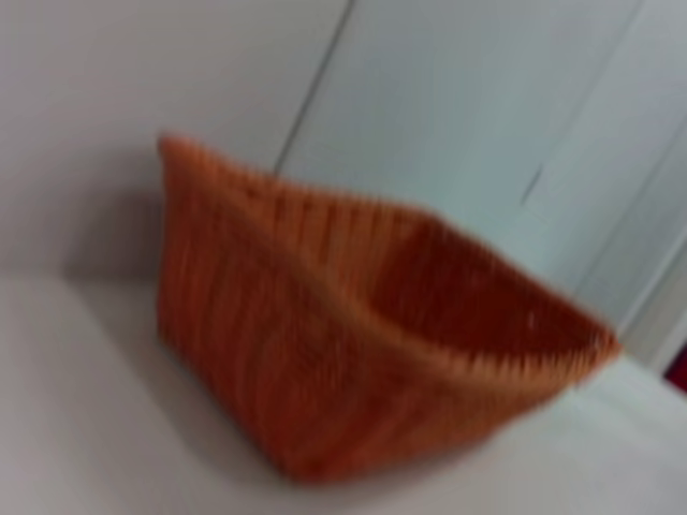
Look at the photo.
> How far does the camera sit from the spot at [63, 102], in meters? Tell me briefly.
Relative to the camera, the spot at [63, 102] sits at a depth of 0.408 m.
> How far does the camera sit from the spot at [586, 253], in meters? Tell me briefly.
Relative to the camera, the spot at [586, 253] sits at a depth of 0.906 m.
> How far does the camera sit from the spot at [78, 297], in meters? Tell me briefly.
Relative to the camera, the spot at [78, 297] sits at a depth of 0.437 m.
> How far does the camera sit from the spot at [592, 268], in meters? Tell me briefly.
Relative to the camera, the spot at [592, 268] sits at a depth of 0.942 m.
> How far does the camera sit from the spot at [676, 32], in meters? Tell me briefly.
Relative to the camera, the spot at [676, 32] sits at a depth of 0.750 m.
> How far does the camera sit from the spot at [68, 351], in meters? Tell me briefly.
Relative to the camera, the spot at [68, 351] sits at a depth of 0.382 m.
